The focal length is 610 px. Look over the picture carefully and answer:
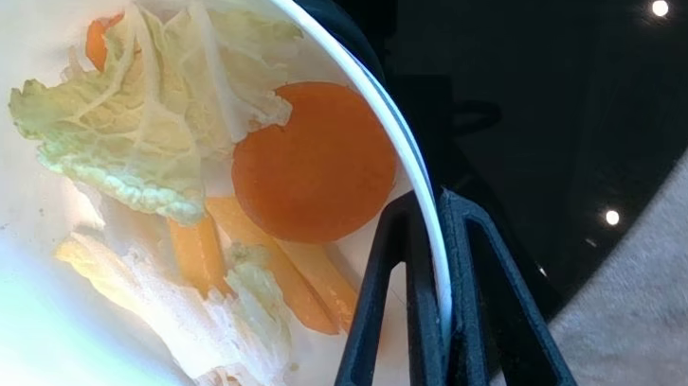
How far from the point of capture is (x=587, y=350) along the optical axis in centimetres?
73.8

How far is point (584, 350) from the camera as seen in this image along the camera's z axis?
2.423 feet

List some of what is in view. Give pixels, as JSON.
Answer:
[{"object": "scraps", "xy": [203, 202]}]

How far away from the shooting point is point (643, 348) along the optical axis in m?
0.735

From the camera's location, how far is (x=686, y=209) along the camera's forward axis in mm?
684

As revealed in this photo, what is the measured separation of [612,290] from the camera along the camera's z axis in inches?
28.14

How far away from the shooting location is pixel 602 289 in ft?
2.345
